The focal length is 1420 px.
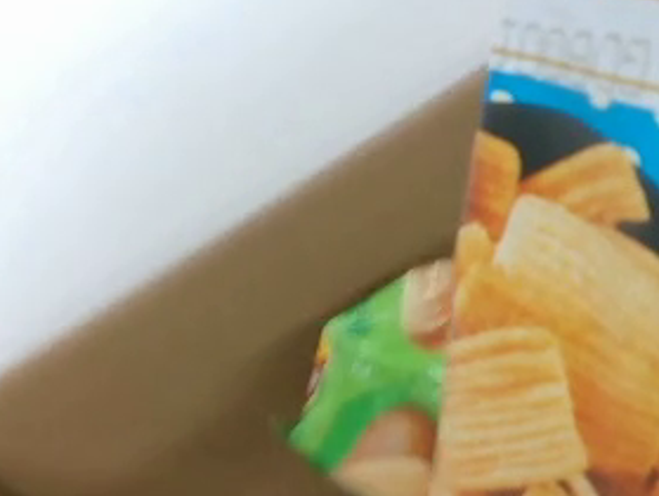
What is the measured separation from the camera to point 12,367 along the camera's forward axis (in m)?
0.503

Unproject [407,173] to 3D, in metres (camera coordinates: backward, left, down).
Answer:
(-0.487, -0.027, -0.025)

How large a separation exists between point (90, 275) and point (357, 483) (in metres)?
0.125

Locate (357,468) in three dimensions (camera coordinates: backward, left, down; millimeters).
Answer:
(-453, -9, 71)

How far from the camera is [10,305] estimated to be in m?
0.505

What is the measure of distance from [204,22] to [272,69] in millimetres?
30

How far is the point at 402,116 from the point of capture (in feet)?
1.636

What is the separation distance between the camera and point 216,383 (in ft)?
1.710

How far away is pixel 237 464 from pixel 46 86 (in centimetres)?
17.7

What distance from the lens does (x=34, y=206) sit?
0.480m

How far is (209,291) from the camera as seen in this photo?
1.611ft

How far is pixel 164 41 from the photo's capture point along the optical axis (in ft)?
1.488

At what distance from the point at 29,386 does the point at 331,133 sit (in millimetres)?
136

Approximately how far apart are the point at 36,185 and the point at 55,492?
124 millimetres

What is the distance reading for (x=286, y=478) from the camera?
1.860 feet

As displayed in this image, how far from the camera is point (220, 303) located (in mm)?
496

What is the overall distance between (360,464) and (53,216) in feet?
0.436

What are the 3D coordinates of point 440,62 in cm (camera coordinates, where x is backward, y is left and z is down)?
(-49.2, -3.8, -6.3)
